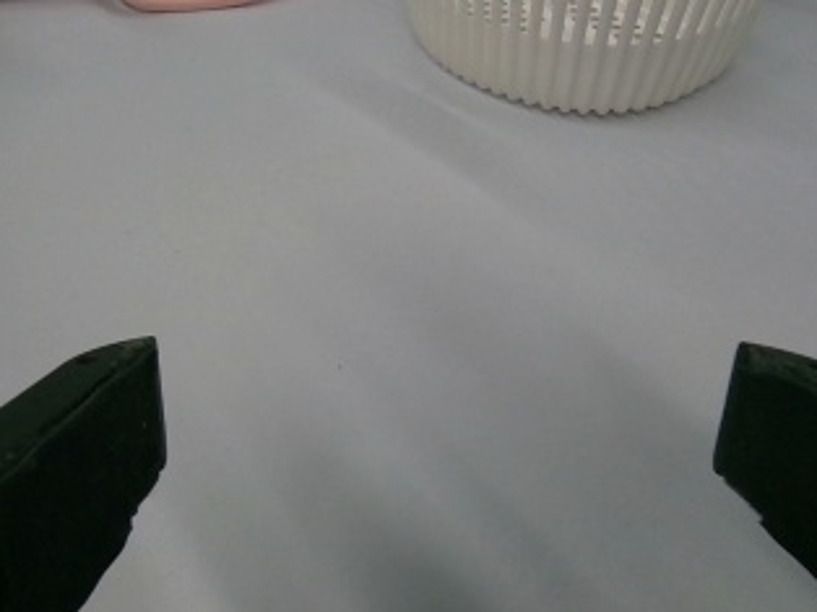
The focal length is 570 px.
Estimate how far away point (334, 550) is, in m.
0.138
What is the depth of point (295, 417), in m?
0.160
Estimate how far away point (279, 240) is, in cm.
20.2
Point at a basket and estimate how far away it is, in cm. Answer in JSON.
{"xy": [568, 55], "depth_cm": 20.6}
